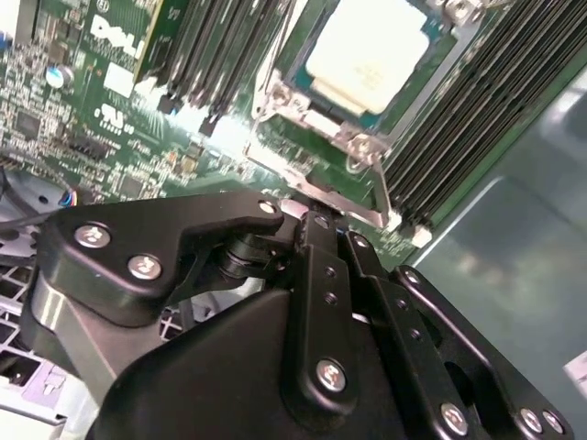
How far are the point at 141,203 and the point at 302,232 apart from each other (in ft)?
0.165

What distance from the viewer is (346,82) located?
0.549ft

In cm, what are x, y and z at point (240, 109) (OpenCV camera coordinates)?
(-2.6, -5.5, 18.2)

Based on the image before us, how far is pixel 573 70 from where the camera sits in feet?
0.553

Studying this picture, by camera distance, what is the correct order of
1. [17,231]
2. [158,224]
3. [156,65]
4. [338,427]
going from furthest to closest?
[17,231], [156,65], [158,224], [338,427]

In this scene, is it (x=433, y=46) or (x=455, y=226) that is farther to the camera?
(x=455, y=226)

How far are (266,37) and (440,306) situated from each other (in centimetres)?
13.4

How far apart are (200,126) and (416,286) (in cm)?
11.8

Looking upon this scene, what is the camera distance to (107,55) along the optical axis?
6.73 inches

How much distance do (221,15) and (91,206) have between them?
121mm

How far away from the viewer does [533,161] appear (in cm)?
17.3

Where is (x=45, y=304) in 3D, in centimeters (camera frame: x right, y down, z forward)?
(-4.8, 1.7, 6.9)

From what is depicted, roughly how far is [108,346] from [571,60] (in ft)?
0.704

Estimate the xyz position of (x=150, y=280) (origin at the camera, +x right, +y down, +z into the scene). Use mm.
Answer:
(-26, 12, 68)

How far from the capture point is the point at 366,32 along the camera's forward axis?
156 millimetres

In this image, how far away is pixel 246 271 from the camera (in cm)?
11.3

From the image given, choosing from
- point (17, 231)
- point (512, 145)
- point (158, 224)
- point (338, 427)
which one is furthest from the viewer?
point (17, 231)

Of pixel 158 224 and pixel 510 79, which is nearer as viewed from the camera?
pixel 158 224

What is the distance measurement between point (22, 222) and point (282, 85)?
0.526ft

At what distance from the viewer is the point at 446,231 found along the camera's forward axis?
0.207 meters

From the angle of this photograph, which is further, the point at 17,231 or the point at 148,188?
the point at 17,231

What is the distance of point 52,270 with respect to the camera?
6.6 cm

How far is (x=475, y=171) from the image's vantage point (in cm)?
19.5
